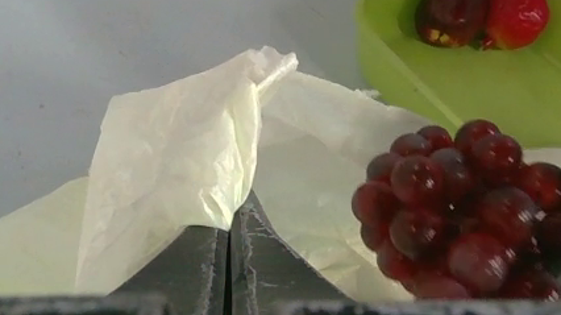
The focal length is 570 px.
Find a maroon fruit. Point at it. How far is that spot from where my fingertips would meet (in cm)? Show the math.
Where the fingertips would meet: at (232, 201), depth ≈ 14.9 cm
Maroon fruit: at (453, 1), depth ≈ 63.5 cm
Ahead = object depth − fingertip depth = 63.5 − 14.9 = 48.6 cm
Right of the fingertips ≈ 24.3 cm
Down from the fingertips ≈ -16.1 cm
Total distance = √(ahead² + right² + down²) = √(48.6² + 24.3² + (-16.1)²) = 56.7 cm
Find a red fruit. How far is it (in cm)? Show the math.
Pixel: (519, 5)
Edges: (487, 16), (548, 16)
Size in the image = 548 − 487 = 61 px
Actual size ≈ 6.7 cm
Distance = focal length × actual size ÷ size in the image = 570 × 6.7 ÷ 61 = 62.6 cm
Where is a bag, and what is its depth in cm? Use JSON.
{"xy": [204, 115], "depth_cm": 15.1}
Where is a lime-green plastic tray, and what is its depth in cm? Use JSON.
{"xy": [547, 88], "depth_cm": 64.8}
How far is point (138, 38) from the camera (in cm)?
62.5
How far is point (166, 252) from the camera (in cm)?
9.7
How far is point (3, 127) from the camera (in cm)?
53.2
